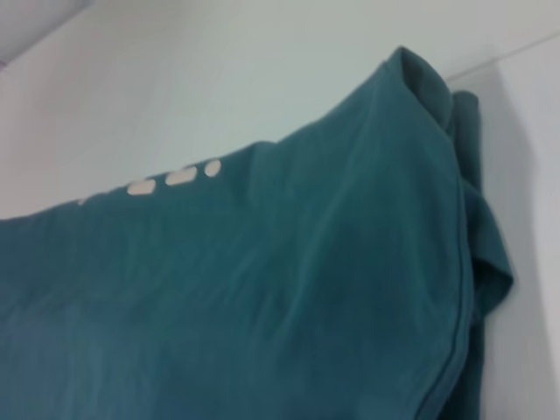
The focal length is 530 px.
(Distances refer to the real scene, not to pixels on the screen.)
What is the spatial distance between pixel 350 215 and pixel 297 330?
0.231 feet

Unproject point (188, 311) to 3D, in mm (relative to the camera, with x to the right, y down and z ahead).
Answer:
(-62, 64, 343)

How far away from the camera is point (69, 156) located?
24.61 inches

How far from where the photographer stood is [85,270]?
44.8 centimetres

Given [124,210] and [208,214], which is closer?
[208,214]

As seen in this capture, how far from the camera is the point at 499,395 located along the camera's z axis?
22.2cm

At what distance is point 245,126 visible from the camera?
44.5cm

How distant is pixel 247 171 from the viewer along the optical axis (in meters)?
0.390

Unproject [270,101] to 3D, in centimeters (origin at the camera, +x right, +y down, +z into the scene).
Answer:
(-1.2, -9.3, 44.4)

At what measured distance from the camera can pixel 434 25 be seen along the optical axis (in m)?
0.378

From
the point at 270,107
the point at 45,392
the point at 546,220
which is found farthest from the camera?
the point at 270,107

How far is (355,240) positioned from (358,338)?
55 millimetres

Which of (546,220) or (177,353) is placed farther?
(177,353)

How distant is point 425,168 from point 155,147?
30.7cm

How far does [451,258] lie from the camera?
257mm

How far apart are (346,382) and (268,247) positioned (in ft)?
0.354

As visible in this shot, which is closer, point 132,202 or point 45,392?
point 45,392

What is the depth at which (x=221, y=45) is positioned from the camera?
1.839ft

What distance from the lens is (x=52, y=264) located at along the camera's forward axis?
487mm

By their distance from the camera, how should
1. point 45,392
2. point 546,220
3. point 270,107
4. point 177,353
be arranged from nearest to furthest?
point 546,220, point 177,353, point 45,392, point 270,107

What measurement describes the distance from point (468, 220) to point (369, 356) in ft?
0.280

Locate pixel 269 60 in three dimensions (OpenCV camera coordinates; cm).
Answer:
(-1.4, -13.8, 48.4)

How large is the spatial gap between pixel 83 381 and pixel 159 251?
10.3 centimetres
